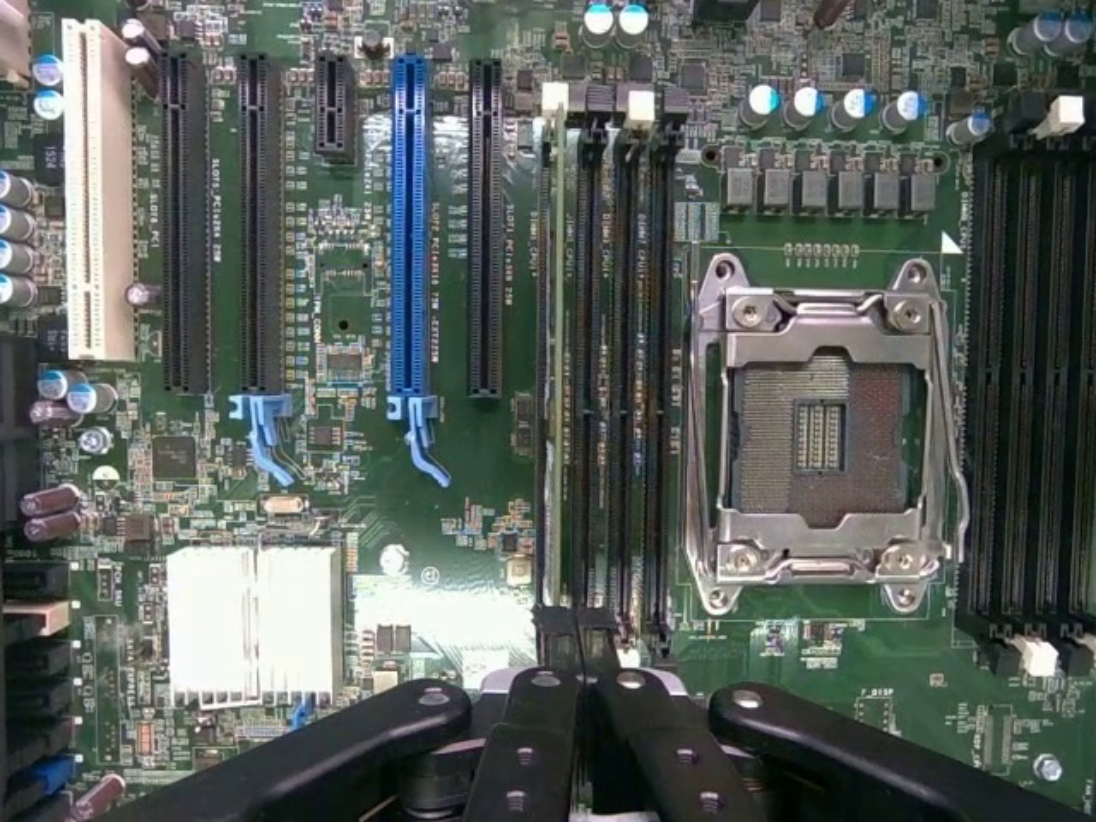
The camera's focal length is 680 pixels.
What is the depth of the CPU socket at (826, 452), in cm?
19.1
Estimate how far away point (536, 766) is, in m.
0.082
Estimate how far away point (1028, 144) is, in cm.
18.1
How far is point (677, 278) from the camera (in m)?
0.190
